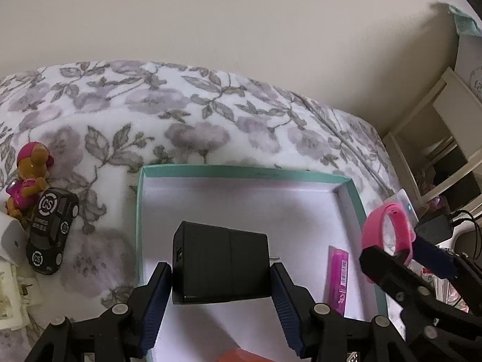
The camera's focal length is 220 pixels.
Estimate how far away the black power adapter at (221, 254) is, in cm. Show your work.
True span: about 3.8 cm
Opposite edges: (221, 227), (221, 302)
Span in pixels = 302 - 227 = 75 px
Distance from the camera = focal length * true span / span in pixels = 220 * 3.8 / 75 = 11.1 cm
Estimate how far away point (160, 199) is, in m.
0.183
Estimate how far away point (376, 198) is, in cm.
27.5
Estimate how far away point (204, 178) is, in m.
0.189
